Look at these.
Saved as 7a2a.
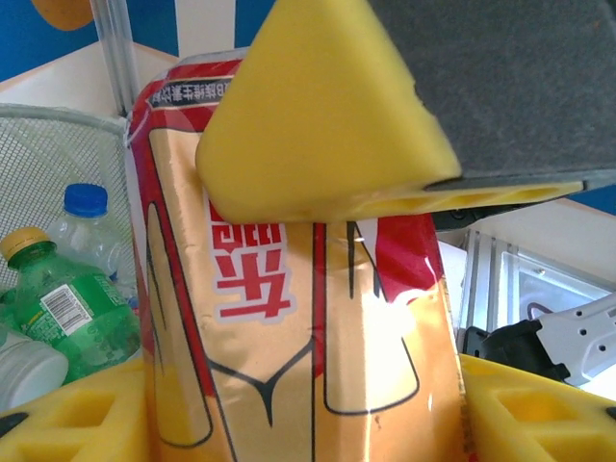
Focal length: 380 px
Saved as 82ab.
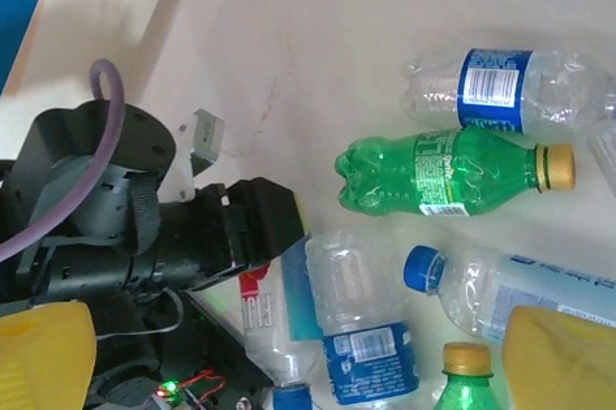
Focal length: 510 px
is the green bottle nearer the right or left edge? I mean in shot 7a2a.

left

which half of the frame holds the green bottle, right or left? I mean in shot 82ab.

right

